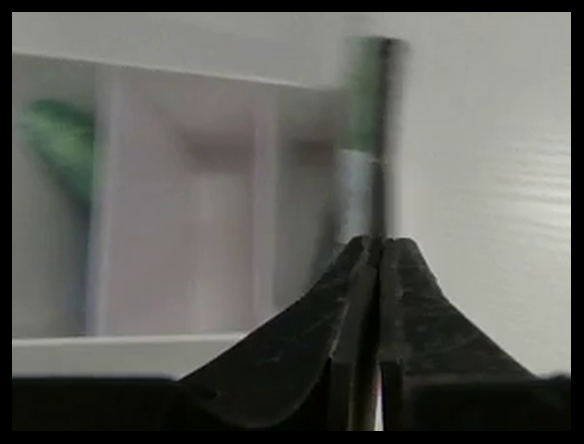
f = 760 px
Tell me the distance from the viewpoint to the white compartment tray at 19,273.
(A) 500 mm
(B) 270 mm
(B) 270 mm
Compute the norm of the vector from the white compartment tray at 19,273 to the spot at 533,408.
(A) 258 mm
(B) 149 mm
(A) 258 mm
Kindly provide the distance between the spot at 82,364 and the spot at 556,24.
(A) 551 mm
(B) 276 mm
(B) 276 mm
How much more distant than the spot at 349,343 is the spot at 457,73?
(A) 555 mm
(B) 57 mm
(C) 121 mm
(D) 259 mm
(D) 259 mm
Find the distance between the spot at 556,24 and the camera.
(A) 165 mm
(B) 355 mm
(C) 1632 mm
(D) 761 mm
(B) 355 mm
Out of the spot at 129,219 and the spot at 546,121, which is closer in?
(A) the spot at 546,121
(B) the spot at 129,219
(B) the spot at 129,219
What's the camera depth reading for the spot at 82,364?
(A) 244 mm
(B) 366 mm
(B) 366 mm
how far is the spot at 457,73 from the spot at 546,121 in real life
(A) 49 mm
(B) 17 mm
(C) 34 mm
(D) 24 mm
(A) 49 mm
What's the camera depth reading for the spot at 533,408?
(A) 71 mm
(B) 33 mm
(B) 33 mm
